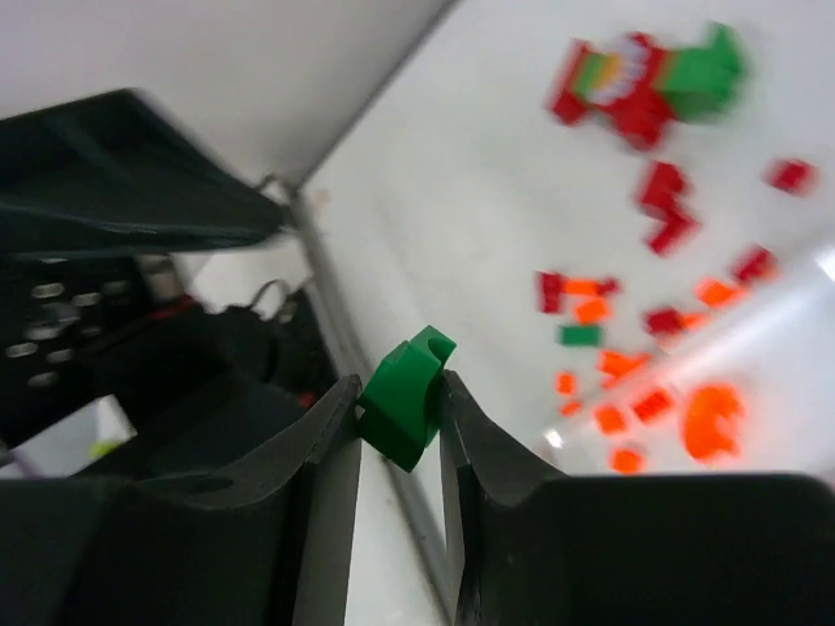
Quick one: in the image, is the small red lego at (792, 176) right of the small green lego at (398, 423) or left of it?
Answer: right
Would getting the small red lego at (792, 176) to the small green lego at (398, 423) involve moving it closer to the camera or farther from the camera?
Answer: closer
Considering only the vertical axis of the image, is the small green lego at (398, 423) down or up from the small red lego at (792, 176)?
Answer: down
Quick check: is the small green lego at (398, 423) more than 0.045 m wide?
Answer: No
